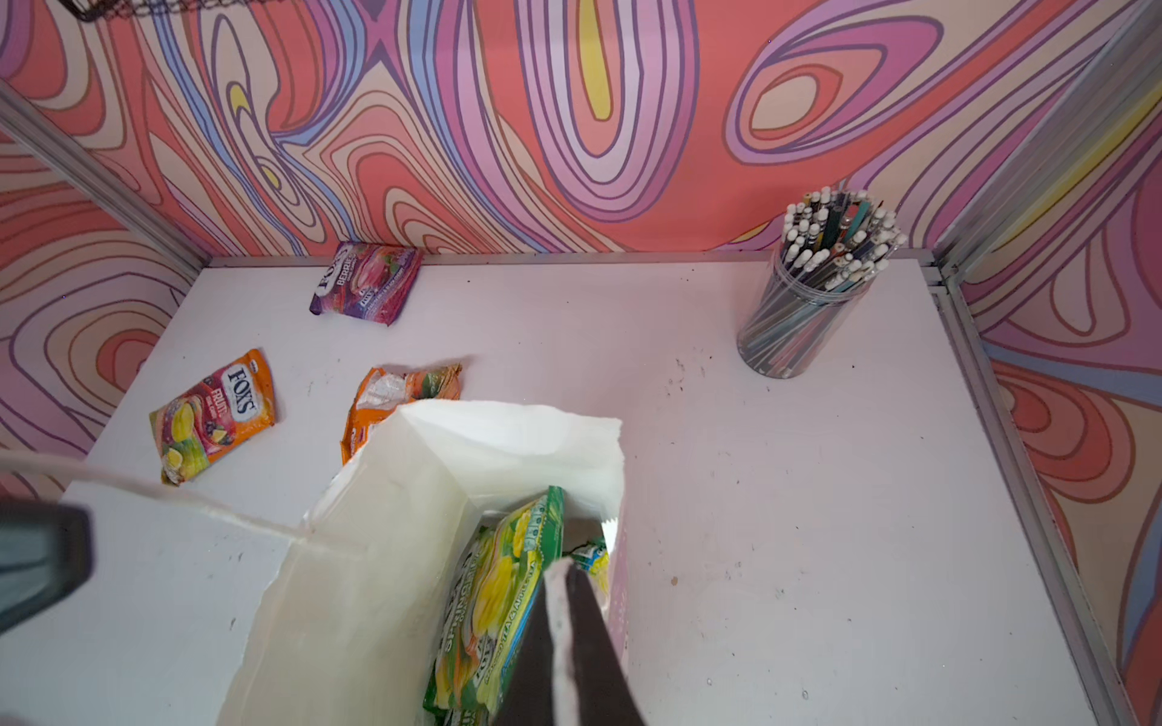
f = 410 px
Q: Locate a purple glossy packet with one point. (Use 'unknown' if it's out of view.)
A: (367,282)
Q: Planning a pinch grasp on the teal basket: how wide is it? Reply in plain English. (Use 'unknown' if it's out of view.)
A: unknown
